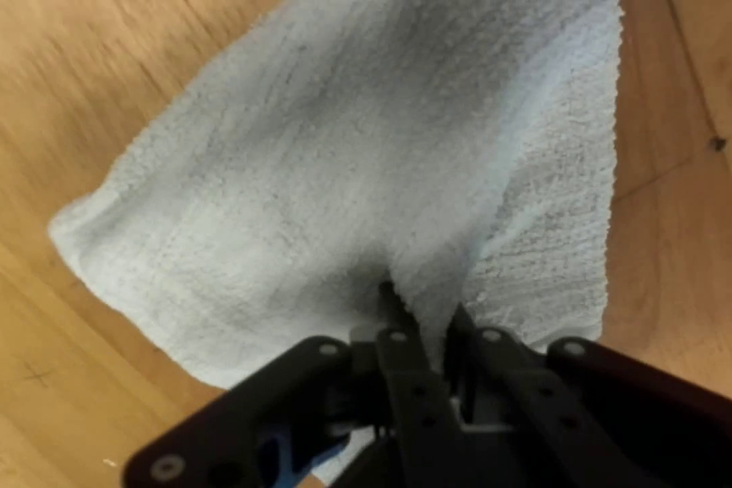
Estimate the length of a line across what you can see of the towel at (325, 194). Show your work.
Physical size ≈ 16.4 cm
Endpoints: (87, 194), (612, 194)
Size in the image = 612 - 87 = 525 px
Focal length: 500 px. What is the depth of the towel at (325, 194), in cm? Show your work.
Distance = focal length · physical size / size in the image = 500 · 16.4 / 525 = 15.6 cm
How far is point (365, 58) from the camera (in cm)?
14.5
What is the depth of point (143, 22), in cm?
15.2
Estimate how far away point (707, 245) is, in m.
0.19
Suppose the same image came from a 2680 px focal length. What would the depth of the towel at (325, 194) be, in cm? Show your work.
Distance = focal length · physical size / size in the image = 2680 · 16.4 / 525 = 83.7 cm
